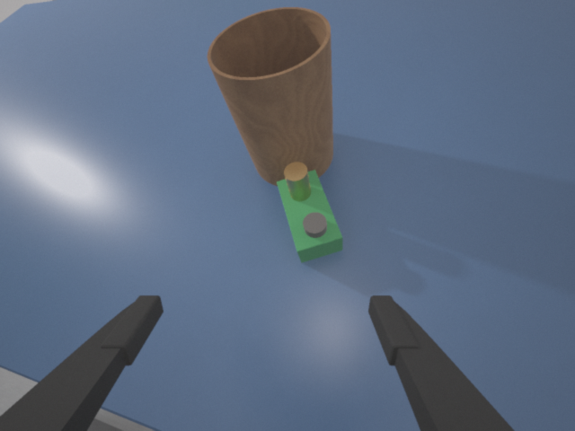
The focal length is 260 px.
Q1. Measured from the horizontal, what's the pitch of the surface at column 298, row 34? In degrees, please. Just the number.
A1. 90

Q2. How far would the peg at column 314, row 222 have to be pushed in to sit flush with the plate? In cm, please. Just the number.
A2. 0.8

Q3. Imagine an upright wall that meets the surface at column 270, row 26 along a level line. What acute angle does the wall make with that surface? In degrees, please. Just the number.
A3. 0

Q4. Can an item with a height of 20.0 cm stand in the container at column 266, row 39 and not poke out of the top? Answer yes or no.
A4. no

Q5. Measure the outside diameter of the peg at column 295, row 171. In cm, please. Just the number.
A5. 1.7

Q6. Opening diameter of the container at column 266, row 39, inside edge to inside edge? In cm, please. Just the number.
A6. 7.8

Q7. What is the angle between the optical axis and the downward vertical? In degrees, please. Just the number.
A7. 31

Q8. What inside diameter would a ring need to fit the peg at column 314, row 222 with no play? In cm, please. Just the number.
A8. 1.7

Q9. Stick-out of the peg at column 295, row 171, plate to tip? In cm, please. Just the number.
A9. 2.8

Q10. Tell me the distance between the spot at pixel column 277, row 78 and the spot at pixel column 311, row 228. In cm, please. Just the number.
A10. 9.8

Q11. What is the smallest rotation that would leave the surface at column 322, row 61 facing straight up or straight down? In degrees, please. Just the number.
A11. 90

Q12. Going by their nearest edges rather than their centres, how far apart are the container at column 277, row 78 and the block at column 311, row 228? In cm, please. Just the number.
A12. 0.5

